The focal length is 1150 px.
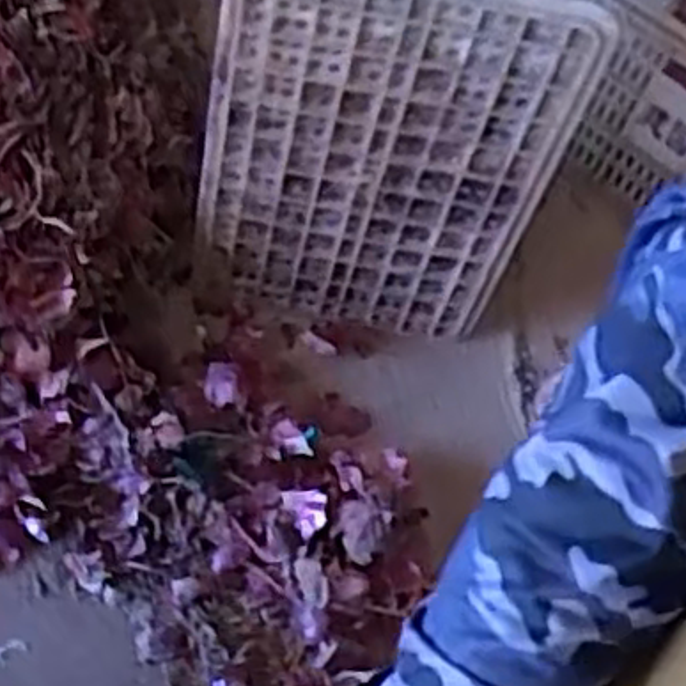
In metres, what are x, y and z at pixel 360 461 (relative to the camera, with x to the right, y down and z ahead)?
(0.020, 0.142, 1.375)

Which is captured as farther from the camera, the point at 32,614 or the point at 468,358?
the point at 468,358

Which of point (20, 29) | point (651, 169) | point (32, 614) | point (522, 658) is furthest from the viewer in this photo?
point (651, 169)

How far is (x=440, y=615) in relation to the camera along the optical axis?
366 millimetres

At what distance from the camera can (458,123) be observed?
1.216 meters

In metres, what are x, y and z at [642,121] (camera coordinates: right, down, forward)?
(0.382, -0.283, 1.606)

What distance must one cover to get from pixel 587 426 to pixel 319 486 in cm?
101.2

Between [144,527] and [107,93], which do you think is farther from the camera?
[107,93]

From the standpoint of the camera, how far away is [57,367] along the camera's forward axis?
134.1 centimetres

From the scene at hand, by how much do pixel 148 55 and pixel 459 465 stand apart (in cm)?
71.3

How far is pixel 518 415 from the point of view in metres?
1.499

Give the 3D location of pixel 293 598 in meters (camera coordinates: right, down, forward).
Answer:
(-0.054, 0.285, 1.265)

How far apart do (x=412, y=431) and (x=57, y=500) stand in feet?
1.472

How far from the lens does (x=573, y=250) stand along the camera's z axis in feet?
6.091

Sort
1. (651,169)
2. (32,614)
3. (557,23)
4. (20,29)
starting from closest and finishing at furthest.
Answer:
(557,23)
(32,614)
(20,29)
(651,169)

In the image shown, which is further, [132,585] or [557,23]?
[132,585]

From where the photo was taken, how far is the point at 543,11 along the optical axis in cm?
108.7

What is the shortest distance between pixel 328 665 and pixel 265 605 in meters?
0.096

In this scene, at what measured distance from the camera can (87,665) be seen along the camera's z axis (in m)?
1.209

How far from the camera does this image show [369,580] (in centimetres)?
128.1

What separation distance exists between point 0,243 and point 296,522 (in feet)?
1.506

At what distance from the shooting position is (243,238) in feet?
4.613

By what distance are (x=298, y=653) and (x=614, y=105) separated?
823 millimetres
